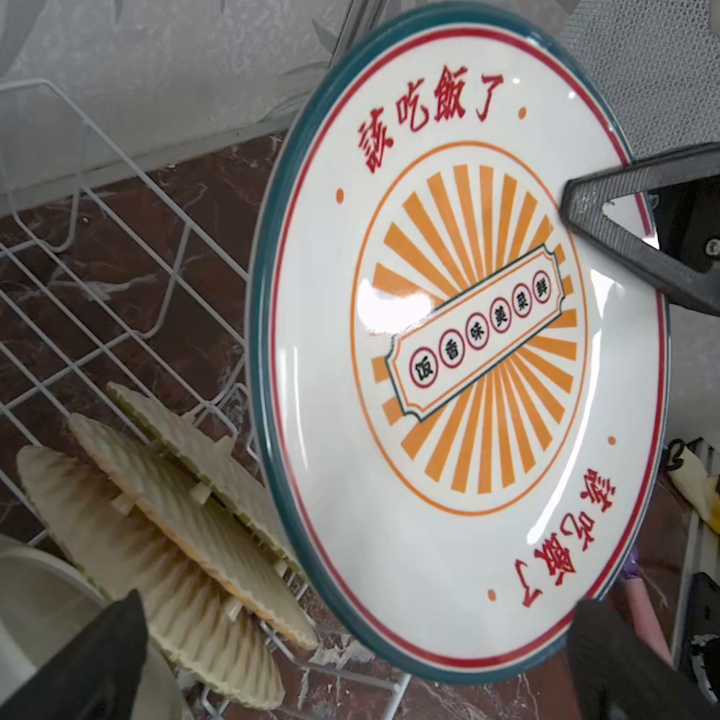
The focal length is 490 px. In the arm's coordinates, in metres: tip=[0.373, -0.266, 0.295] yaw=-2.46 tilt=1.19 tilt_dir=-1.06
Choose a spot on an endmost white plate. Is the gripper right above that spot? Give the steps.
Endmost white plate: pixel (456, 344)
Spot straight below the gripper: (227, 704)
Gap right in the image ≈ 0.040 m
Gap up in the image ≈ 0.086 m
Image right, in the arm's axes = (cos(yaw), sin(yaw)) = (cos(-2.46), sin(-2.46)) = (-0.777, -0.630)
Image up, in the arm's axes = (-sin(yaw), cos(yaw)) = (0.630, -0.777)
Move = gap right × image right + gap up × image up = 0.040 × (-0.777, -0.630) + 0.086 × (0.630, -0.777) = (0.023, -0.092) m
Goal = tip + move = (0.373, -0.266) + (0.023, -0.092) = (0.396, -0.358) m
Length of the move = √(0.023² + (-0.092)²) = 0.095 m
Lined up (within 0.02 m)? 0.095 ≥ 0.02, so no
